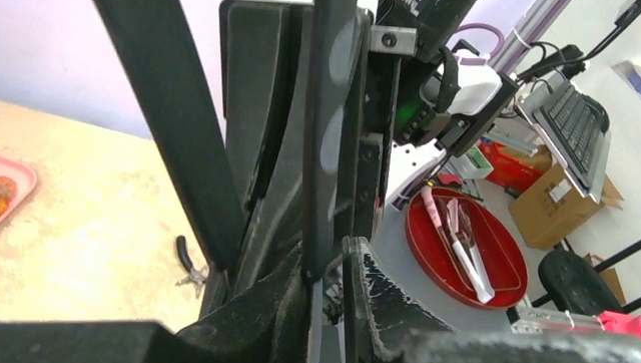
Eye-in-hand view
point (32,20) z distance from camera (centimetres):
64.5
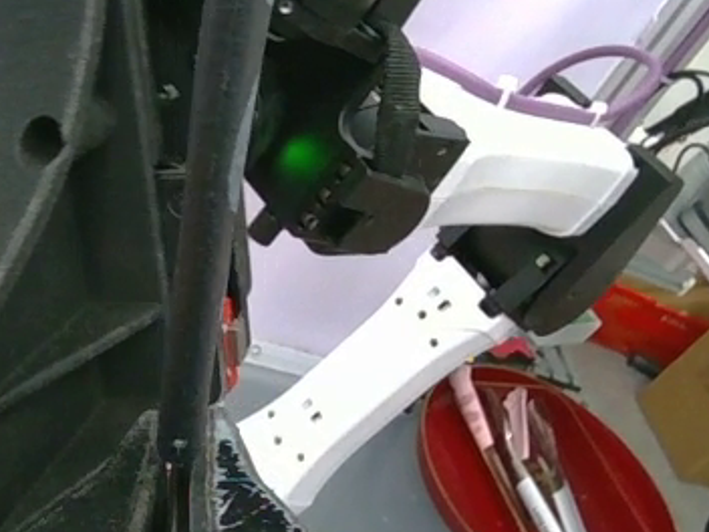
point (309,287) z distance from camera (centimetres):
87.7
